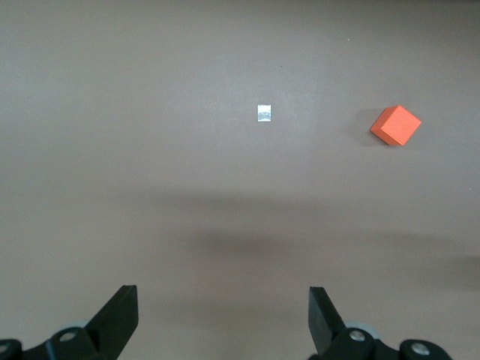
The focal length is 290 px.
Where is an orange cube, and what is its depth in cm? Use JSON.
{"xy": [395, 125], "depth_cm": 48.0}
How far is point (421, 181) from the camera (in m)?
0.538
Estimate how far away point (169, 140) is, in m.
0.541
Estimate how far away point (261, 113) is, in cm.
52.8
